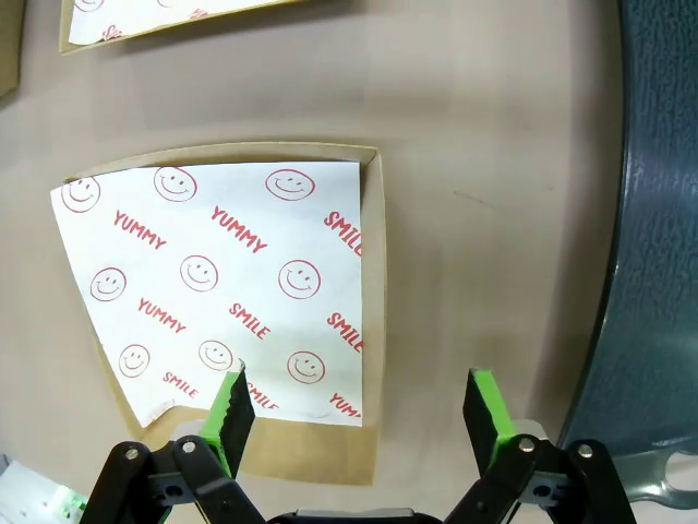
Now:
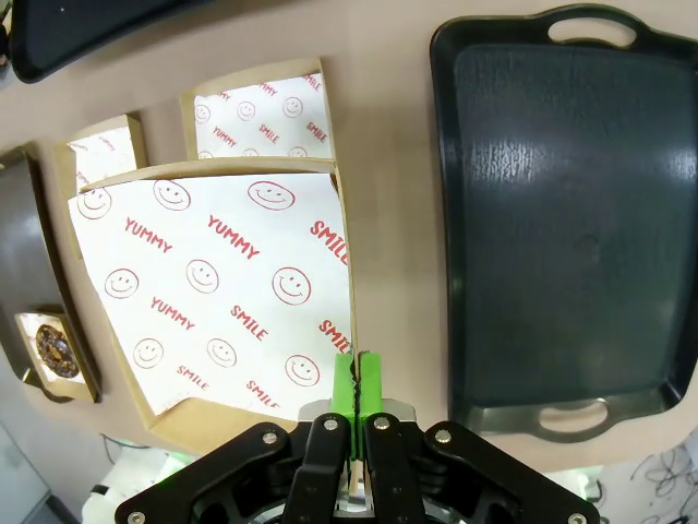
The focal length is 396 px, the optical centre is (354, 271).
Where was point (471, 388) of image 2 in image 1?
[582, 426]
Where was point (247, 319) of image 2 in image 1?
moved
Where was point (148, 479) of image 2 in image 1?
[39, 499]
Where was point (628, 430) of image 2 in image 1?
out of view
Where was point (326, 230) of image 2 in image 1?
moved
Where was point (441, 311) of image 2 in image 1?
[568, 255]
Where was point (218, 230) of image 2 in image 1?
moved
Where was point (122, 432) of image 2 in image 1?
out of view
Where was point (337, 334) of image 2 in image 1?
moved
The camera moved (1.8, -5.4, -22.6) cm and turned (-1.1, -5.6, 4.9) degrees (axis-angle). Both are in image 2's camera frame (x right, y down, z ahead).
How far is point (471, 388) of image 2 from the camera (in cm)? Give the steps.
Match in image 1: (582, 426)
Lens distortion: too large to triangulate
Depth ≈ 38.4 cm
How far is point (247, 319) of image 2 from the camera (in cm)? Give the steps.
Match in image 1: it moved, so can't triangulate
Depth ≈ 16.4 cm
